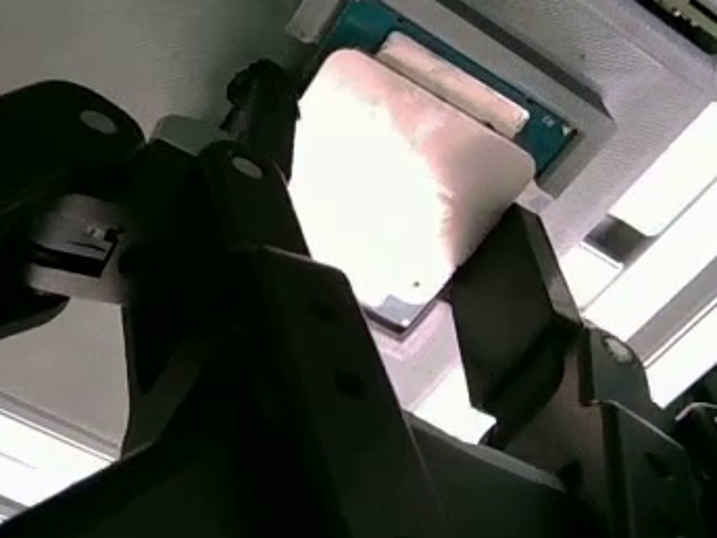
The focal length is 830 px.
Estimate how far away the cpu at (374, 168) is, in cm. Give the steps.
True span ≈ 4.3 cm
Endpoints: (299, 103), (471, 251)
Span in the image = sqrt((471 - 299)^2 + (251 - 103)^2) = 227 px
Depth = focal length * true span / span in the image = 830 * 4.3 / 227 = 15.7 cm
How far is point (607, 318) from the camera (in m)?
0.189
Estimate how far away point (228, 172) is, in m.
0.111
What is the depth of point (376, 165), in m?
0.145
